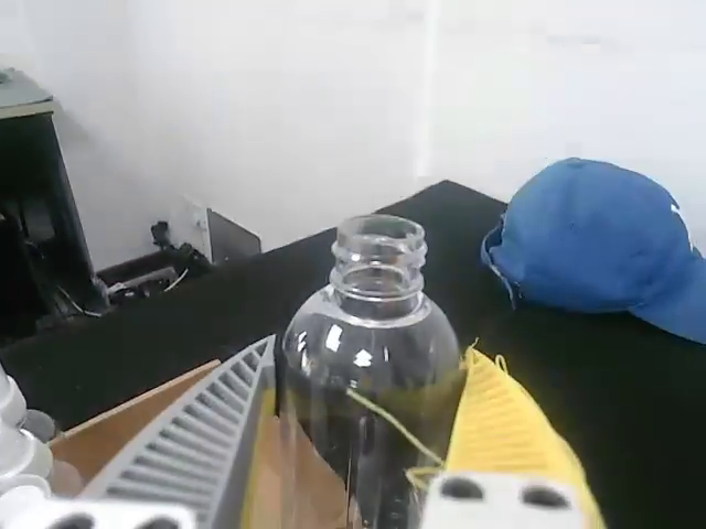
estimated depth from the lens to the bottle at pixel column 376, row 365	104 mm.
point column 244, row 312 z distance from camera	507 mm.
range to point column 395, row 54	786 mm.
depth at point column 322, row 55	898 mm.
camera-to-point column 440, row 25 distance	715 mm.
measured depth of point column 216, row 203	1365 mm.
